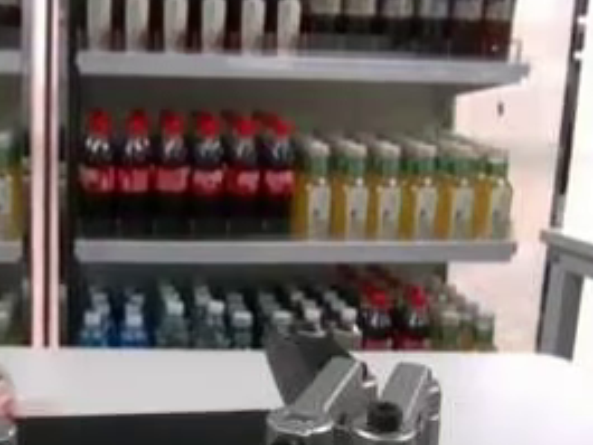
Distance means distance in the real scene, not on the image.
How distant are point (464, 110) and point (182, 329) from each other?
89.2 centimetres

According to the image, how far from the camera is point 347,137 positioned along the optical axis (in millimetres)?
1711

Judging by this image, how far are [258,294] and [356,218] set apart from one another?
0.32 m

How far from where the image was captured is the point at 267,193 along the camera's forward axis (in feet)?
4.88

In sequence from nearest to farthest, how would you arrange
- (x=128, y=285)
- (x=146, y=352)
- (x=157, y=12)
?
(x=146, y=352)
(x=157, y=12)
(x=128, y=285)

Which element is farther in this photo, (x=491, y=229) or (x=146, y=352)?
(x=491, y=229)

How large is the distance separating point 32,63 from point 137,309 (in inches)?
21.33

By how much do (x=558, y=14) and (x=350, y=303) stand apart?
710mm

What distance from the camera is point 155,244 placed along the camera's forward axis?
1393 mm

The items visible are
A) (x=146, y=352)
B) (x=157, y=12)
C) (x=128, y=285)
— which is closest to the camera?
(x=146, y=352)

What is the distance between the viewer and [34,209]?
4.101 ft

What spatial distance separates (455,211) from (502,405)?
101.6 cm

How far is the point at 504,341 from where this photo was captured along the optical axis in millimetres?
1715

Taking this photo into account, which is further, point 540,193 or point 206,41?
point 540,193

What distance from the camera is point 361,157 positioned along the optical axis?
1505 mm

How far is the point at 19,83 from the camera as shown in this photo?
1616mm

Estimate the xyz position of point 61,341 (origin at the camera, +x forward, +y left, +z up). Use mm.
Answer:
(1312, 432, -218)

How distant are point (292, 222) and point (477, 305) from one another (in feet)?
1.48

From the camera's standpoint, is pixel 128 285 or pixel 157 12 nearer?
pixel 157 12

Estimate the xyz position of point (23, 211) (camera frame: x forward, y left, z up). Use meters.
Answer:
(1.350, 0.520, 0.022)

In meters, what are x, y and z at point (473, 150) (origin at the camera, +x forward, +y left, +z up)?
(1.601, -0.343, 0.144)

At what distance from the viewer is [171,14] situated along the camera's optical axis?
4.641ft

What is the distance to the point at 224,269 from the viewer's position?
1.72 m
